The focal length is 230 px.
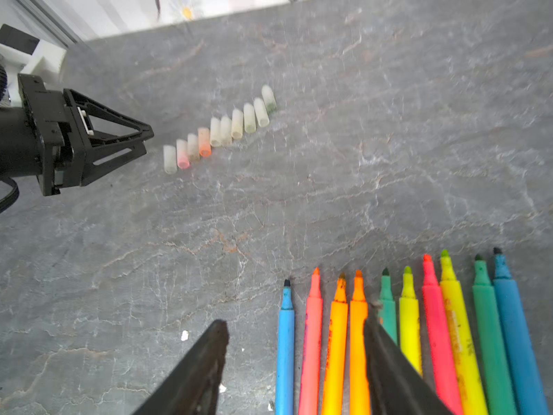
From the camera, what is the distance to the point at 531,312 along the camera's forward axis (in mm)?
178

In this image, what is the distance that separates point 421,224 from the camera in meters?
0.224

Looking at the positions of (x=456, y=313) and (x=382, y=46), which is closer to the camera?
(x=456, y=313)

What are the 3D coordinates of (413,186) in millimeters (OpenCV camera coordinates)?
(145, -21, 238)

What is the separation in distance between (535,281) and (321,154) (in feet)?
0.731

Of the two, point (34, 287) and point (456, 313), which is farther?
point (34, 287)

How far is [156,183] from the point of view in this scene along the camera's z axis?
0.337 meters

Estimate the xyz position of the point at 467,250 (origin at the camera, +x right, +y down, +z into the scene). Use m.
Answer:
(0.175, 0.037, 0.205)

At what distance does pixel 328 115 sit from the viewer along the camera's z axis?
29.8cm

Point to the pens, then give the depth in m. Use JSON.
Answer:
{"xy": [408, 341], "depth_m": 0.185}

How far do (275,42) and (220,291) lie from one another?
1.181ft

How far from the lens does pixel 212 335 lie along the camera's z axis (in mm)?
87

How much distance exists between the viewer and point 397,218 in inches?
9.15

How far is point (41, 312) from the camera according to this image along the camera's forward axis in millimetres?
314

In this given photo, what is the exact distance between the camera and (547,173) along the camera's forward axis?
0.207 meters

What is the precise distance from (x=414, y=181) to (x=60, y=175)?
1.166 feet

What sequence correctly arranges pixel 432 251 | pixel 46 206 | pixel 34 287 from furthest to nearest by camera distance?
pixel 46 206 > pixel 34 287 > pixel 432 251

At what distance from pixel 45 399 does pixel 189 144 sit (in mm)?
305
